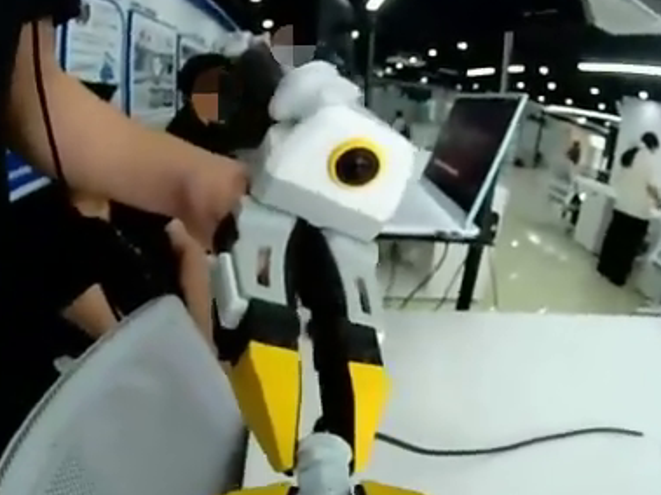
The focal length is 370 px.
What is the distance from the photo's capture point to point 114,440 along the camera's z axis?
21.7 cm

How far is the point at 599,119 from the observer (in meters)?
4.421

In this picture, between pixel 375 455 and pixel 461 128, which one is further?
pixel 461 128

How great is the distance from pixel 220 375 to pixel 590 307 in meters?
2.910

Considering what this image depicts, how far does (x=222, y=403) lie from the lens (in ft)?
1.158

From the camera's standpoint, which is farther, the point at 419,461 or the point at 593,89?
the point at 593,89

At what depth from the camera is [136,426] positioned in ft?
0.796

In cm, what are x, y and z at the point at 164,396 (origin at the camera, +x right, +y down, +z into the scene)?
(-14.6, 12.8, 28.2)

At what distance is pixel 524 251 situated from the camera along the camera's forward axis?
322.1cm

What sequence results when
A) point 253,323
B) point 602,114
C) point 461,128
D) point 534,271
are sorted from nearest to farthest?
1. point 253,323
2. point 461,128
3. point 534,271
4. point 602,114

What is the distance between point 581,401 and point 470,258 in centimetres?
39.2

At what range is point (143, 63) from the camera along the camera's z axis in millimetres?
2090

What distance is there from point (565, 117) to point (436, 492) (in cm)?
621.2

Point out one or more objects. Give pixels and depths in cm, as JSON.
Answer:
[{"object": "gland", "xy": [325, 466], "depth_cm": 10.5}]

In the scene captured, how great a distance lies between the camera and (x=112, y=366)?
0.242 meters

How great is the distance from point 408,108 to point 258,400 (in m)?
5.447

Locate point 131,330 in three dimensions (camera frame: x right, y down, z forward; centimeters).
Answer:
(-16.7, 6.5, 27.2)

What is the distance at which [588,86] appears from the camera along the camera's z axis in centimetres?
427.0
